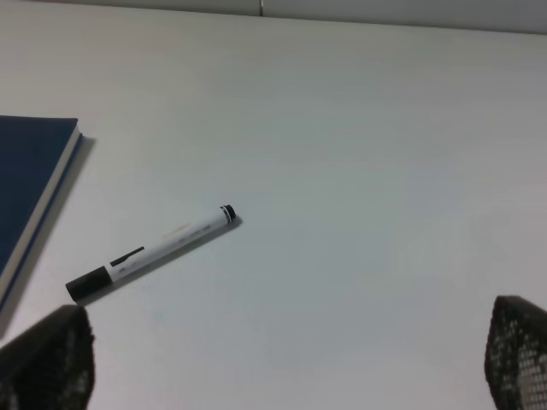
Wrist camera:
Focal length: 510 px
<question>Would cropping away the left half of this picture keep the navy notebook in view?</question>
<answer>no</answer>
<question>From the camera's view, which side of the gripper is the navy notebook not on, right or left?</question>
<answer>right</answer>
